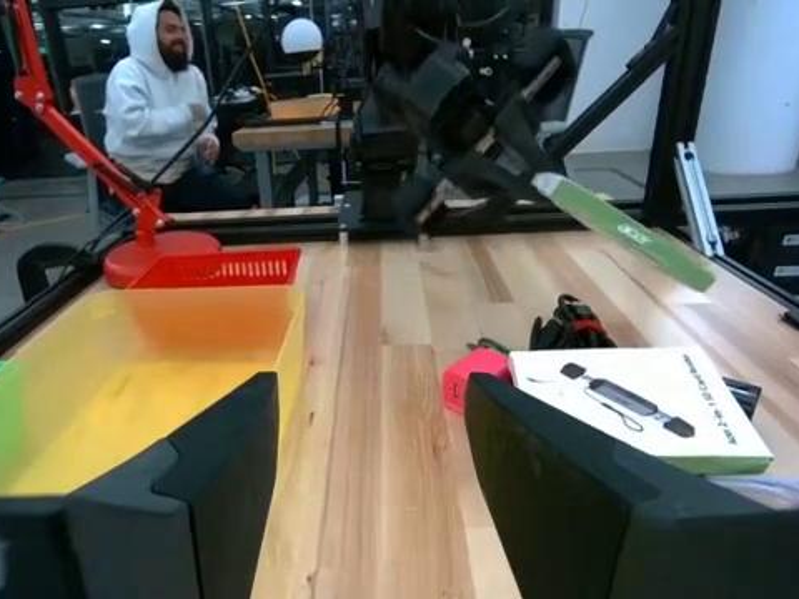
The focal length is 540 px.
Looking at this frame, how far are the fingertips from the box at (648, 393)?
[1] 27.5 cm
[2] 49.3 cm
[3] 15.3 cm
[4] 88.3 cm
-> [1] 27.5 cm
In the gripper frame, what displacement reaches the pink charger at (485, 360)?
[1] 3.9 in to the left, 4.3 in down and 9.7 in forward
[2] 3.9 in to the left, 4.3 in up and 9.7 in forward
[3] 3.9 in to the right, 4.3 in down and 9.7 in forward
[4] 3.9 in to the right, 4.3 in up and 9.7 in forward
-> [3] 3.9 in to the right, 4.3 in down and 9.7 in forward
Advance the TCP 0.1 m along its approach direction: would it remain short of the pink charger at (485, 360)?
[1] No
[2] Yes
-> [2] Yes
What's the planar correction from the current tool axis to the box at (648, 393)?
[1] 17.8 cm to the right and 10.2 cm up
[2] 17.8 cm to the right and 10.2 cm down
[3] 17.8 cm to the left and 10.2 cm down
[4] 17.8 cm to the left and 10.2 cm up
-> [2] 17.8 cm to the right and 10.2 cm down
